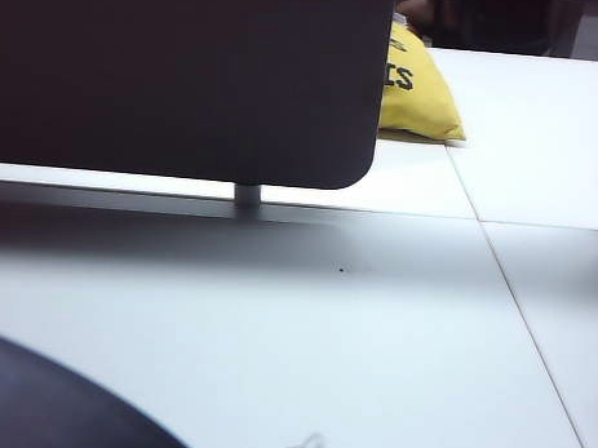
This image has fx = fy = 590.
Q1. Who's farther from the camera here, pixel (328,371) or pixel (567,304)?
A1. Pixel (567,304)

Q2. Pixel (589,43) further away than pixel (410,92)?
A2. Yes

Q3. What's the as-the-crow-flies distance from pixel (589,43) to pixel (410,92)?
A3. About 359cm

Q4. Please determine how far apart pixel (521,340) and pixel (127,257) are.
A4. About 27cm

